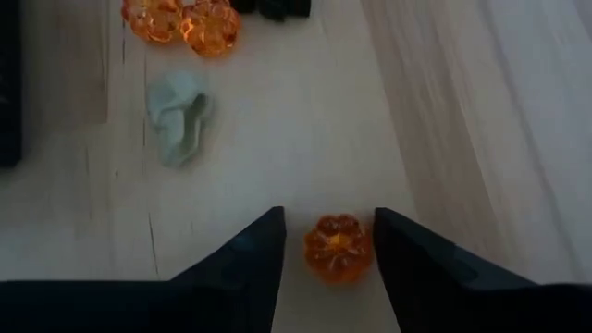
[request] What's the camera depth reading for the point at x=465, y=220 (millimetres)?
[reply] 100
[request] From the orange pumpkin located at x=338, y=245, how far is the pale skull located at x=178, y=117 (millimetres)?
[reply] 69
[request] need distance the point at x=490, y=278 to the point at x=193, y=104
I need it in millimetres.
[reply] 99
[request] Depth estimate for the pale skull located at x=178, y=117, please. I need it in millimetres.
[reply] 104
